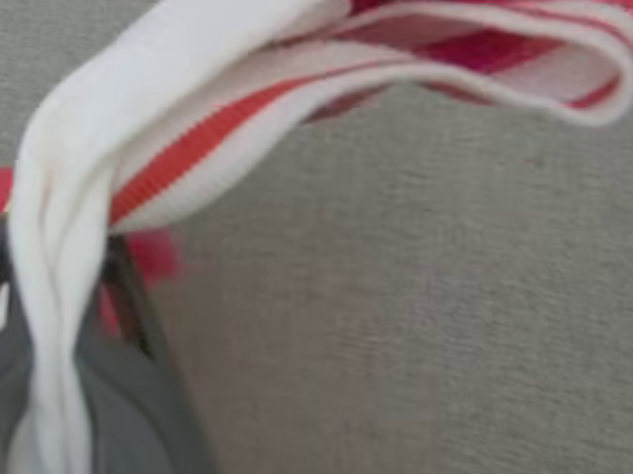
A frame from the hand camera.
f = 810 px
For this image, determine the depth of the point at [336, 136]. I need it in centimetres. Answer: 26.5 centimetres
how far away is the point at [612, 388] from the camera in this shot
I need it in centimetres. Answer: 24.0 centimetres
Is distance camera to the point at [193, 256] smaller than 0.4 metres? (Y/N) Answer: Y
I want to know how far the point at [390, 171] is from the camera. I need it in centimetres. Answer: 26.1 centimetres
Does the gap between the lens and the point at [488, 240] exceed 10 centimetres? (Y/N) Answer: Y
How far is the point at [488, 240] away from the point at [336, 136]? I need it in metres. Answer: 0.052 metres
